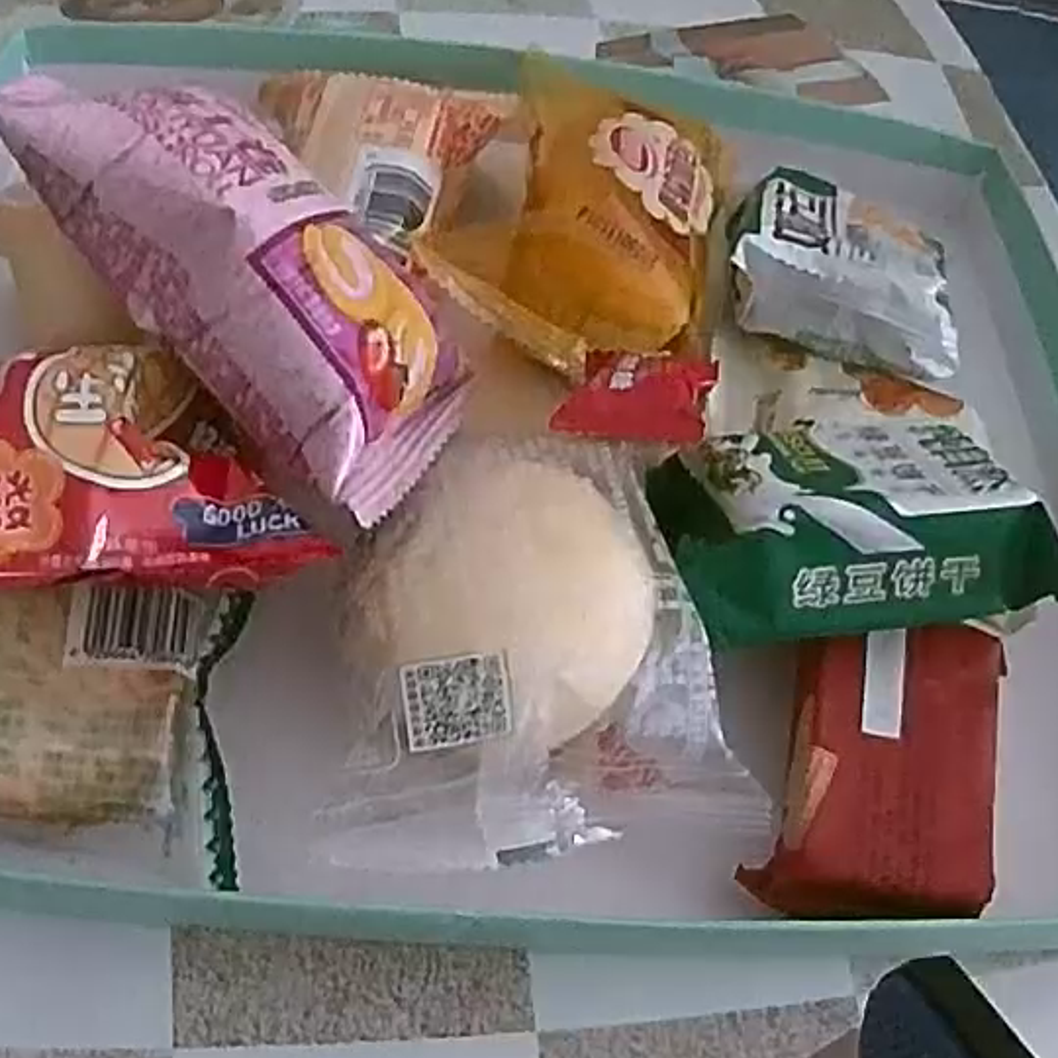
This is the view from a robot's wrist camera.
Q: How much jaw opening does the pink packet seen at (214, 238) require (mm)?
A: I'd estimate 41 mm.
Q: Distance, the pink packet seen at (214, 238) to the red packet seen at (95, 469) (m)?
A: Roughly 0.046 m in a straight line.
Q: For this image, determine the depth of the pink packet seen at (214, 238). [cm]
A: 20.6 cm.
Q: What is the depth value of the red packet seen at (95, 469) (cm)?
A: That's 20.3 cm.
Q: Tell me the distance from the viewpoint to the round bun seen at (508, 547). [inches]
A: 8.2 in.
